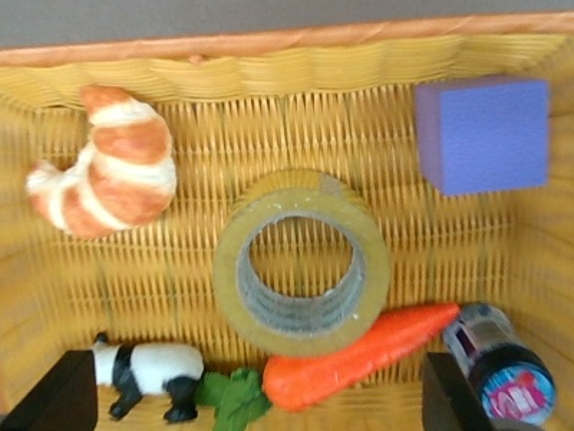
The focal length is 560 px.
Which object has the smaller distance to the gripper's fingertips, the tape or the toy panda? Format: JSON
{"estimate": "tape"}
which way does the croissant need to move to get to the carrot? left or right? Format: JSON
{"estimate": "right"}
Picture-wise, is the croissant up or down from the toy panda? Format: JSON
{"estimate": "up"}
For the carrot to reach the croissant, which vertical direction in the image does it need to move? Format: JSON
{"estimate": "up"}
